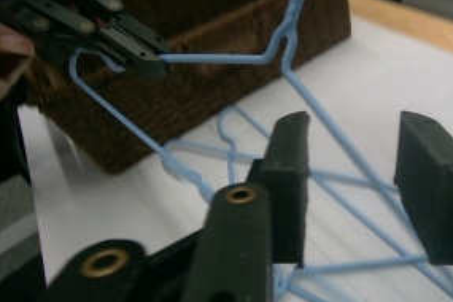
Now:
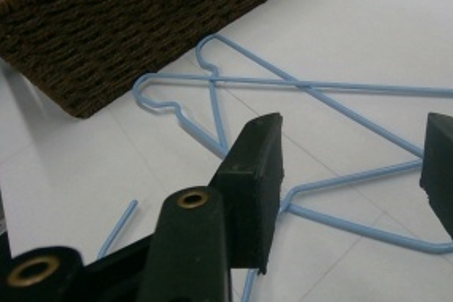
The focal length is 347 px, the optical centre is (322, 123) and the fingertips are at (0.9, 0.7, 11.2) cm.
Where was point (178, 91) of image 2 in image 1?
[199, 159]
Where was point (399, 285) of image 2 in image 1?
out of view
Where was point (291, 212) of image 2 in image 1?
[290, 291]
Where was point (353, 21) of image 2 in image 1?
[355, 110]
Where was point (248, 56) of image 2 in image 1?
[262, 133]
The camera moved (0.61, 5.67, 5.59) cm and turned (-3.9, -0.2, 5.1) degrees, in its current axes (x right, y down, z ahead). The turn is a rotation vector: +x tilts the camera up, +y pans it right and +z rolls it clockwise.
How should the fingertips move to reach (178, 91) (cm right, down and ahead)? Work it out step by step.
Match in image 1: (199, 159)
Lens distortion: small
Corrected for the turn = (199, 159) rotated by (3.9, 0.2, -5.1) degrees = (204, 146)
Disparity in y = 146 - 91 = 55 px
Pixels from centre = 146 - 123 = 23 px
Depth = (focal length * move down - pixels from centre * move ahead) / disparity = (347 * 5.67 - 23 * 5.59) / 55 = (1967.49 - 128.57) / 55 = 1838.92 / 55 = 33.4 cm
Right of the camera = (x - centre x) * depth / focal length = (178 - 322) * 33.4 / 347 = -13.9 cm
Down from the camera = (y - centre y) * depth / focal length = (91 - 123) * 33.4 / 347 = -3.1 cm
Offset = (right, down, depth) - fingertips = (-13.9, -3.1, 33.4) - (0.9, 0.7, 11.2) = (-14.8, -3.8, 22.2) cm
Between the fingers? no
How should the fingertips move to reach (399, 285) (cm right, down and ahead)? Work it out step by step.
Match in image 1: out of view, so can't triangulate
Depth ~ 17.9 cm
Right of the camera = (x - centre x) * depth / focal length = (399 - 322) * 17.9 / 347 = 4.0 cm
Down from the camera = (y - centre y) * depth / focal length = (285 - 123) * 17.9 / 347 = 8.4 cm
Offset = (right, down, depth) - fingertips = (4.0, 8.4, 17.9) - (0.9, 0.7, 11.2) = (3.1, 7.7, 6.7) cm
Between the fingers? no
